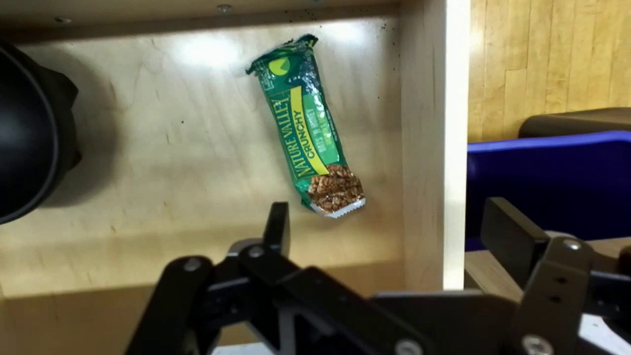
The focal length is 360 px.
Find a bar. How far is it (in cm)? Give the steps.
Location: (308, 131)
Endpoints: (278, 46), (348, 213)
Size in the image = sqrt((348 - 278)^2 + (213 - 46)^2) = 181 px
Real size: about 13.5 cm
Depth = focal length * real size / size in the image = 360 * 13.5 / 181 = 26.9 cm
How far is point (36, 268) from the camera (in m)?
0.300
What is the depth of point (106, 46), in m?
0.261
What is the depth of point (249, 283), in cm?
10.7
